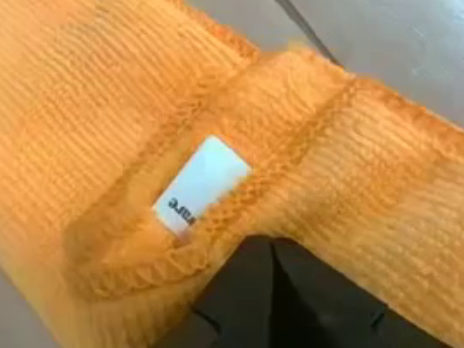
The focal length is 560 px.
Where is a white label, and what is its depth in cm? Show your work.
Pixel: (200, 183)
Edge pixels: (162, 222), (234, 150)
Apparent size = √((234 − 162)² + (222 − 150)²) = 102 px
True size ≈ 2.2 cm
Distance = focal length × true size ÷ apparent size = 560 × 2.2 ÷ 102 = 12.1 cm
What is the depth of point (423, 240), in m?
0.10
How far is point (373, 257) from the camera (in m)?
0.10
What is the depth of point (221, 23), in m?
0.16
